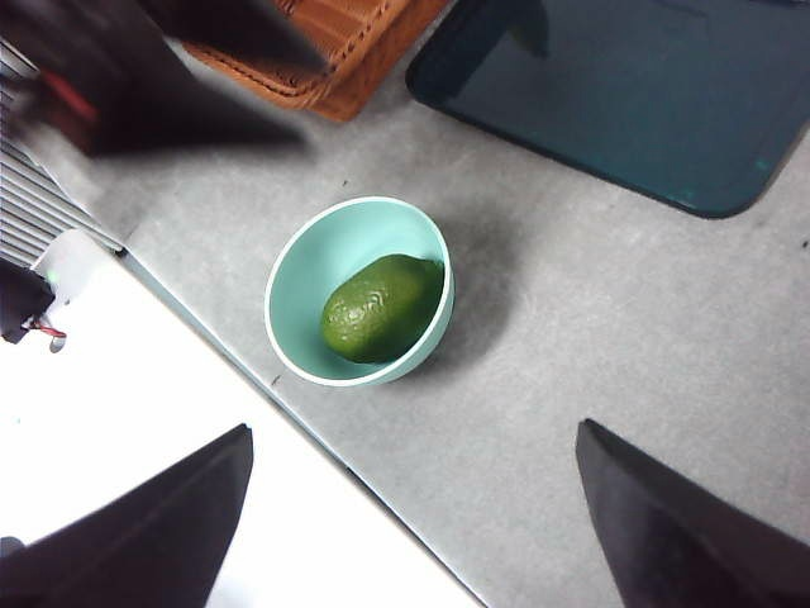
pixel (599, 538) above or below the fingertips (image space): Below.
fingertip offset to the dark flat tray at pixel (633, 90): 14.1 cm to the right, then 6.6 cm up, then 29.1 cm forward.
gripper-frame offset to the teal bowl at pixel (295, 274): 7.7 cm to the left, then 4.3 cm down, then 24.2 cm forward.
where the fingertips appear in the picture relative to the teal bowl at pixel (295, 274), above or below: Below.
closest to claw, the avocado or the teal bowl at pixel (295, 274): The avocado.
